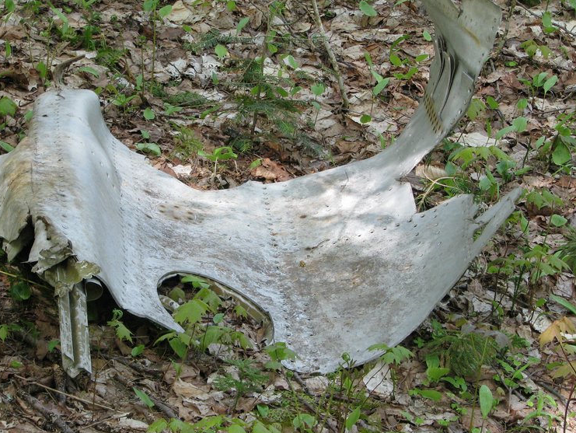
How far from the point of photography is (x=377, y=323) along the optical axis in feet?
24.7

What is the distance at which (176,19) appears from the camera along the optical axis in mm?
13080

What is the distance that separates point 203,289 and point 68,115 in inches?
88.3

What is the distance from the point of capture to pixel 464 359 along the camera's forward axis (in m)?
7.44

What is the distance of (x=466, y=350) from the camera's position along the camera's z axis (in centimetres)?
746

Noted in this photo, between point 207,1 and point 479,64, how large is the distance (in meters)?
5.79

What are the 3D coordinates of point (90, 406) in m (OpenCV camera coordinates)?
(-0.79, 0.76, 6.53)

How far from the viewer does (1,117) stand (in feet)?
33.2

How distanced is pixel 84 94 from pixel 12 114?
0.76 metres

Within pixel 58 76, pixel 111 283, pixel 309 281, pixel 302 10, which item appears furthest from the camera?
pixel 302 10

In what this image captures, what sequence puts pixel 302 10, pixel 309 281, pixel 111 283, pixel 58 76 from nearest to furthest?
pixel 111 283, pixel 309 281, pixel 58 76, pixel 302 10

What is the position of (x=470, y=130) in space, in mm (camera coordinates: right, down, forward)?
(1275, -597, 11399)

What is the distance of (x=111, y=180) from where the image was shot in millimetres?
8531

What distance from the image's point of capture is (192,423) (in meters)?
6.56

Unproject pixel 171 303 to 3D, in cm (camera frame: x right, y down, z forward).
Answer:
(-56, 42, 778)

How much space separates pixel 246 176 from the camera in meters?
10.5

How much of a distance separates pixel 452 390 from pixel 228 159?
12.1 ft

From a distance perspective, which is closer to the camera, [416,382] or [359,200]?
[416,382]

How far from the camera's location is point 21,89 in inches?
434

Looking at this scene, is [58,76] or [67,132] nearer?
[67,132]

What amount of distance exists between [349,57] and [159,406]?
6.73 metres

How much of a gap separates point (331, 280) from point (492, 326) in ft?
2.74

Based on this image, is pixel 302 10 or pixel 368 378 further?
pixel 302 10
